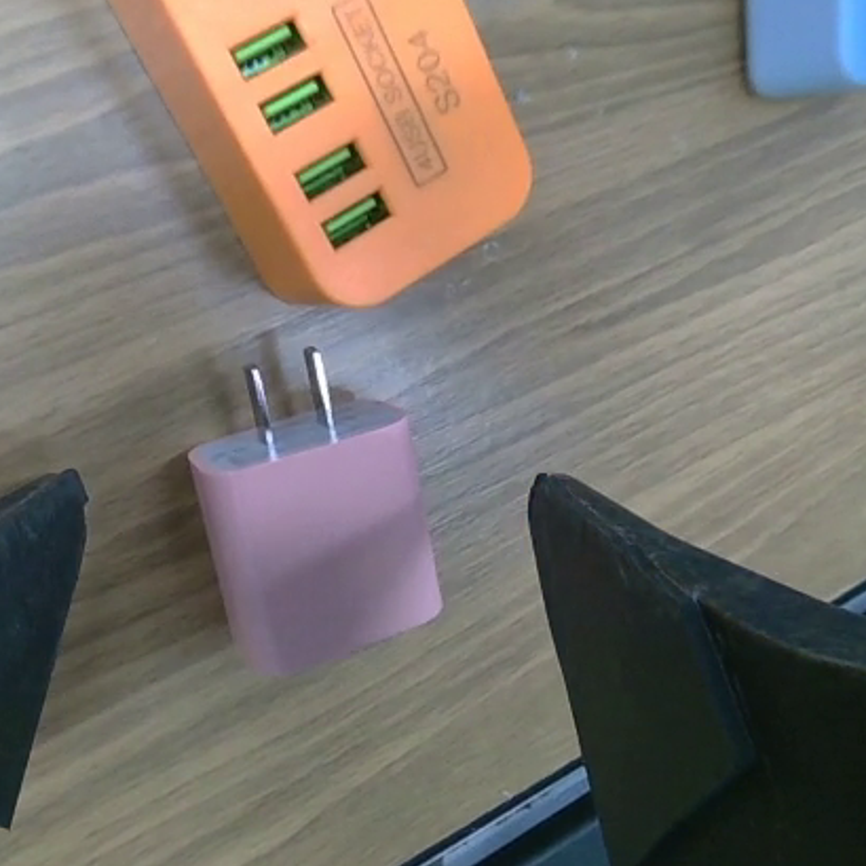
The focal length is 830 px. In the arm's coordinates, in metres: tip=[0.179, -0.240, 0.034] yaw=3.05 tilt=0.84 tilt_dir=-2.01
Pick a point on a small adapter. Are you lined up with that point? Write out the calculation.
Small adapter: pixel (313, 499)
Where the gripper would land if it went straight down: (305, 489)
Offset right in the picture ≈ 0.002 m
Offset up in the picture ≈ -0.002 m
Picture right, in the arm's axes = (cos(yaw), sin(yaw)) = (cos(3.05), sin(3.05)) = (-0.996, 0.091)
Picture up, in the arm's axes = (-sin(yaw), cos(yaw)) = (-0.091, -0.996)
Move = offset right × picture right + offset up × picture up = 0.002 × (-0.996, 0.091) + (-0.002) × (-0.091, -0.996) = (-0.002, 0.002) m
Target = tip + move = (0.179, -0.240) + (-0.002, 0.002) = (0.177, -0.238) m
Distance to move = √((-0.002)² + 0.002²) = 0.003 m
Lined up (within 0.02 m)? 0.003 < 0.02, so yes
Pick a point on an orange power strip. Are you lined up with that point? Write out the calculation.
Orange power strip: pixel (294, 13)
Where the gripper would land if it went straight down: (305, 489)
Offset right in the picture ≈ -0.003 m
Offset up in the picture ≈ 0.080 m
Picture right, in the arm's axes = (cos(yaw), sin(yaw)) = (cos(3.05), sin(3.05)) = (-0.996, 0.091)
Picture up, in the arm's axes = (-sin(yaw), cos(yaw)) = (-0.091, -0.996)
Move = offset right × picture right + offset up × picture up = -0.003 × (-0.996, 0.091) + 0.080 × (-0.091, -0.996) = (-0.004, -0.080) m
Target = tip + move = (0.179, -0.240) + (-0.004, -0.080) = (0.175, -0.320) m
Distance to move = √((-0.004)² + (-0.080)²) = 0.080 m
Lined up (within 0.02 m)? 0.080 ≥ 0.02, so no
